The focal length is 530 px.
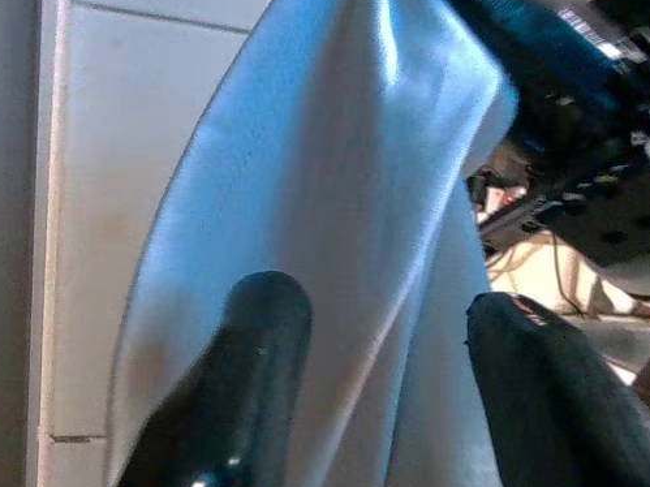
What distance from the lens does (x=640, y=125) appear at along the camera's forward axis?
118 millimetres

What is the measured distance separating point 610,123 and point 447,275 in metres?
0.051

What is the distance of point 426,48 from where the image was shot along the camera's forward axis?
0.395 feet

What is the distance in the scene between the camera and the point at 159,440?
6.1 centimetres

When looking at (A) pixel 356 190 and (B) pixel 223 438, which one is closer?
(B) pixel 223 438

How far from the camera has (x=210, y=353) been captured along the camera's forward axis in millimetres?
74

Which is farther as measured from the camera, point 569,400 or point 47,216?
point 47,216

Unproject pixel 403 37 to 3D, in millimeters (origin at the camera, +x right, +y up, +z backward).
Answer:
(18, 47, -122)

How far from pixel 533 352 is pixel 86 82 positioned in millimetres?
387

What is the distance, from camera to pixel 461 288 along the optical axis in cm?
12.1

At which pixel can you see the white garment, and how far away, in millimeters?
[351, 199], 124 millimeters

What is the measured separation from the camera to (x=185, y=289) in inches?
5.31

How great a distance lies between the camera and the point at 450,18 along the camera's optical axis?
0.121 metres

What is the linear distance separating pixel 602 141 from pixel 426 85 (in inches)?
1.72

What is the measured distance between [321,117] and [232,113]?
0.077 feet

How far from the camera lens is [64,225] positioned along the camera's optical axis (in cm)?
38.7

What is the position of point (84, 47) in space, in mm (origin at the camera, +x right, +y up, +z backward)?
(-169, 138, -379)

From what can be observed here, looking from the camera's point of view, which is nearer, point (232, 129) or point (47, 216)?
point (232, 129)
